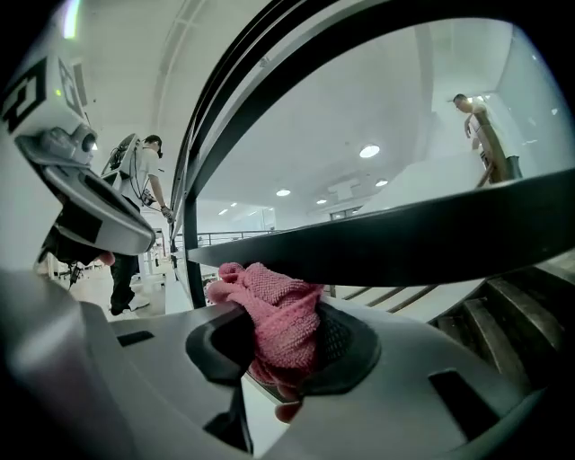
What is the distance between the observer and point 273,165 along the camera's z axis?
5.034 metres

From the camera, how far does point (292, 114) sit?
3.085m

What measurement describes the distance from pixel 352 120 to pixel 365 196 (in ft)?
14.666

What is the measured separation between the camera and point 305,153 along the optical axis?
4572 millimetres

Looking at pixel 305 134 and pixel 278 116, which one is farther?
pixel 305 134

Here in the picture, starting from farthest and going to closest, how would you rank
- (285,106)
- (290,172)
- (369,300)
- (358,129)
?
(290,172) → (358,129) → (285,106) → (369,300)

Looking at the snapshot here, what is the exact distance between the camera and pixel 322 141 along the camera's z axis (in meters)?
4.077

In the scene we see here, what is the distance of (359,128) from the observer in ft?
11.195

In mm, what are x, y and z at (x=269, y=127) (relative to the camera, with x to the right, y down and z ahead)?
(-457, -2880, 3410)

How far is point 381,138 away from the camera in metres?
3.692

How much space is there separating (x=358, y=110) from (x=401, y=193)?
3.450m

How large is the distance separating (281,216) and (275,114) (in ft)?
15.820

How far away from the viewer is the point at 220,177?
15.979 ft

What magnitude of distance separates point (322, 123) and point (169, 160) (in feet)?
16.309

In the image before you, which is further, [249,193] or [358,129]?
[249,193]

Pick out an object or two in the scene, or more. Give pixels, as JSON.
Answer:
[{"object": "black rail", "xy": [430, 237]}, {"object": "bunched pink cloth", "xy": [274, 314]}, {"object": "bystander", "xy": [125, 280]}]

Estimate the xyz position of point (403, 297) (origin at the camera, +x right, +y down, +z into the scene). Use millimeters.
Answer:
(1245, 749, 1049)

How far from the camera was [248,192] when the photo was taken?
6029 millimetres
